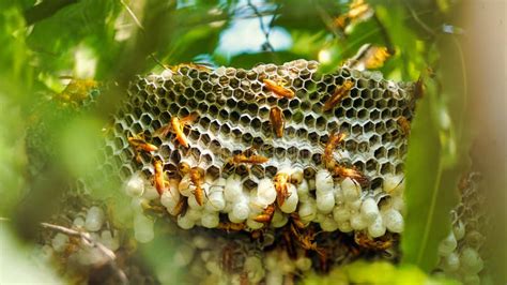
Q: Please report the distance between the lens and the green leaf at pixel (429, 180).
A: 19.5in
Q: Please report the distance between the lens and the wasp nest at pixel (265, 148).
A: 25.5in
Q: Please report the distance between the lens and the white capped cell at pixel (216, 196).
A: 24.8in
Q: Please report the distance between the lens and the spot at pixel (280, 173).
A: 25.0in
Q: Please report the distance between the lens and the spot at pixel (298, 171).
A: 25.0in
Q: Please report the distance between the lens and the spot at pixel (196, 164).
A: 25.1in
